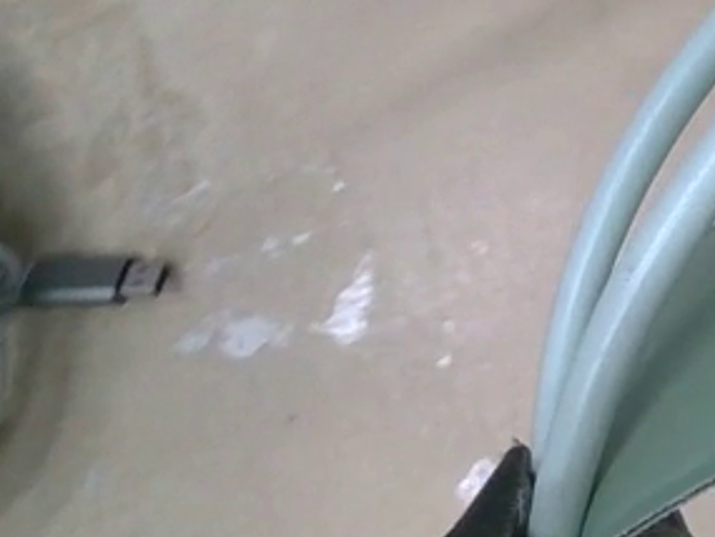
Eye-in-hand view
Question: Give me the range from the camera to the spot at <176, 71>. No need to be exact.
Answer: 37 centimeters

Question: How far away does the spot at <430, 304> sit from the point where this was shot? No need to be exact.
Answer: 35 centimeters

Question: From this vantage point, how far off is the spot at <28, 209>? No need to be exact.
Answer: 39 centimeters

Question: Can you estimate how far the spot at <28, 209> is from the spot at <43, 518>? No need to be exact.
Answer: 10 centimeters

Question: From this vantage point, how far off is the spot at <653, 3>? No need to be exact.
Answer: 31 centimeters

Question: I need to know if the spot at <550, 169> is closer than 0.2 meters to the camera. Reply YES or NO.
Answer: NO

